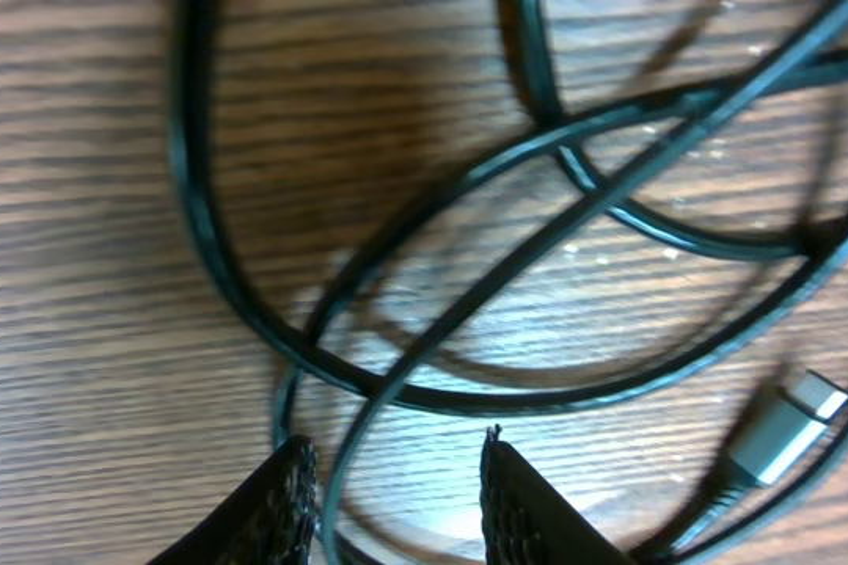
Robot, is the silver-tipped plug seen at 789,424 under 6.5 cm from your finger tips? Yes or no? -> no
